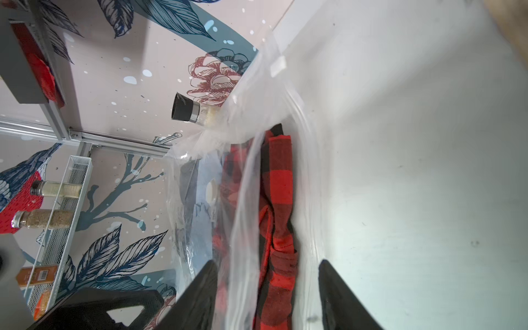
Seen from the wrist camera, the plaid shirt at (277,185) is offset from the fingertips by 1.5 cm to the right.
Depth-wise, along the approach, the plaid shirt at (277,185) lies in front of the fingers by 13.6 cm.
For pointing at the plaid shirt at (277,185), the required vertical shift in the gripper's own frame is down.
